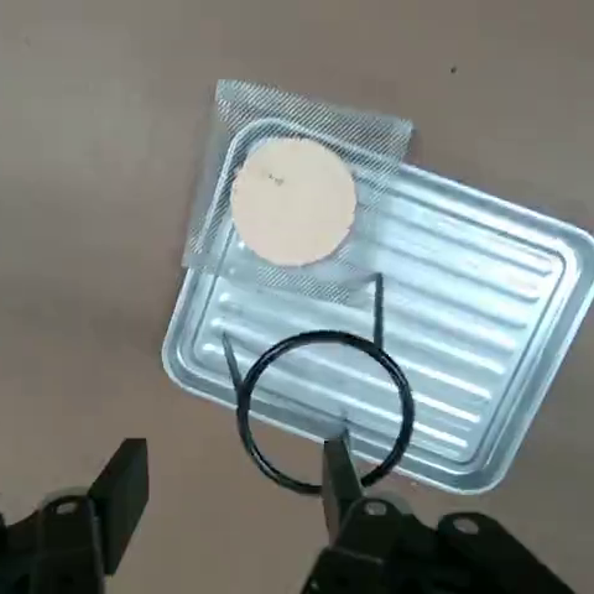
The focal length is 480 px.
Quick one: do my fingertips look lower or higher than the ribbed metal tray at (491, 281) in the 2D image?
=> lower
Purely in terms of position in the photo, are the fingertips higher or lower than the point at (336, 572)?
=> higher
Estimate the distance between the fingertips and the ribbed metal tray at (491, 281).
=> 24.6 centimeters
